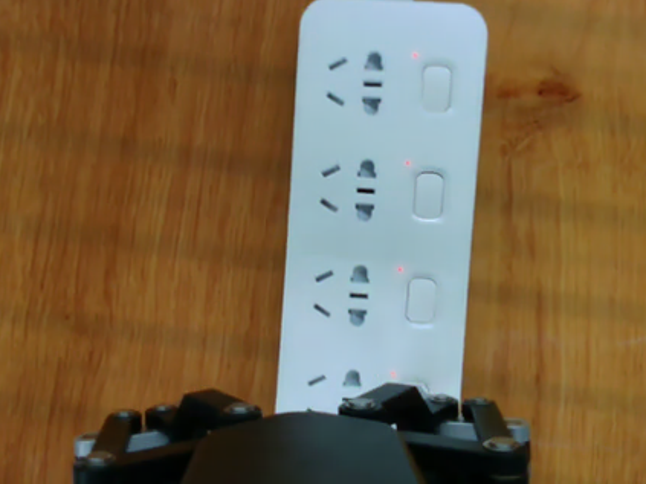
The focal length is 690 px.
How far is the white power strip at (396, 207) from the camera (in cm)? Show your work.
Physical size ≈ 7.2 cm
Opposite edges: (291, 200), (472, 212)
Apparent size = sqrt((472 - 291)^2 + (212 - 200)^2) = 181 px
Distance = focal length * physical size / apparent size = 690 * 7.2 / 181 = 27.4 cm
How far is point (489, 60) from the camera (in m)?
0.30
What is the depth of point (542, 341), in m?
0.30
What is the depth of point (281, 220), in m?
0.30
